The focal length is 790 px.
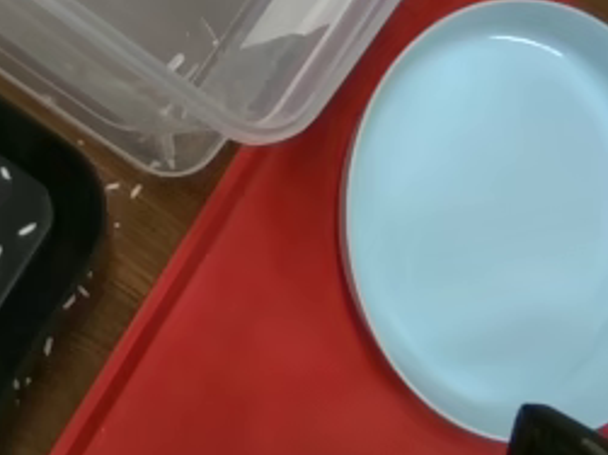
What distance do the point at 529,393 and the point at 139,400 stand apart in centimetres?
17.7

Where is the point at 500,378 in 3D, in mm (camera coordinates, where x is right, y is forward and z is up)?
(81, 371, -65)

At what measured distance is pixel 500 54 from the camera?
0.37m

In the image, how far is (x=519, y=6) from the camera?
1.193ft

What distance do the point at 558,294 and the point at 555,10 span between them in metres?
0.13

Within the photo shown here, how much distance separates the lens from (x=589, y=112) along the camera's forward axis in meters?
0.40

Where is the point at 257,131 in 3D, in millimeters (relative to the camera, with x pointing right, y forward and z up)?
(-13, 207, 25)

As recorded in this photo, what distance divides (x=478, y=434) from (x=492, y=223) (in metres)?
0.09

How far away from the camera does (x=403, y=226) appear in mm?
349

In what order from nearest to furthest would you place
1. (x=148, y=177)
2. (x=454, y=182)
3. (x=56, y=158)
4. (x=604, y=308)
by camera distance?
(x=56, y=158), (x=148, y=177), (x=454, y=182), (x=604, y=308)

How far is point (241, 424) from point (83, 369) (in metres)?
0.07

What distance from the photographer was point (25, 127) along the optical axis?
0.26 meters

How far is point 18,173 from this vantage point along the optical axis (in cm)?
27.4

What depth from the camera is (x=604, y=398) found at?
386mm

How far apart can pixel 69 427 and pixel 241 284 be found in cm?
8.6

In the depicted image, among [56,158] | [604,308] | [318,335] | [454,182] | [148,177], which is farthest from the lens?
[604,308]

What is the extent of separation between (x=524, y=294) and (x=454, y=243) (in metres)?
0.04

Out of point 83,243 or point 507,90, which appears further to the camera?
point 507,90

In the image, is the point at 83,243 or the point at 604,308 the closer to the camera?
the point at 83,243

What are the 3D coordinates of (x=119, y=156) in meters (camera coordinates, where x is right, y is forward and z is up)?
(-0.070, 0.293, 0.027)

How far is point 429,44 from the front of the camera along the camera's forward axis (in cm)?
35.0

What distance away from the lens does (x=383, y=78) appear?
1.090 feet

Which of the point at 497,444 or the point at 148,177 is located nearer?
the point at 148,177
